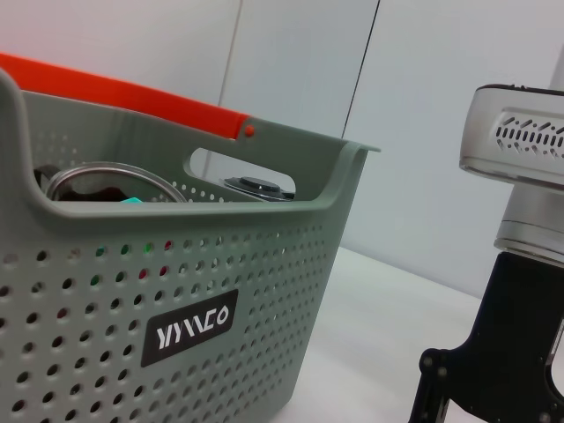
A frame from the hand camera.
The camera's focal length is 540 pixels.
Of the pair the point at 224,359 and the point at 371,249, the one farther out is the point at 371,249.
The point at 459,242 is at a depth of 89.0 cm.
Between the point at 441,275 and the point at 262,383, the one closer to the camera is the point at 262,383.
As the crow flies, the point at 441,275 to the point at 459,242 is 6.3 cm.
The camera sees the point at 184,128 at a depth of 46.7 cm.
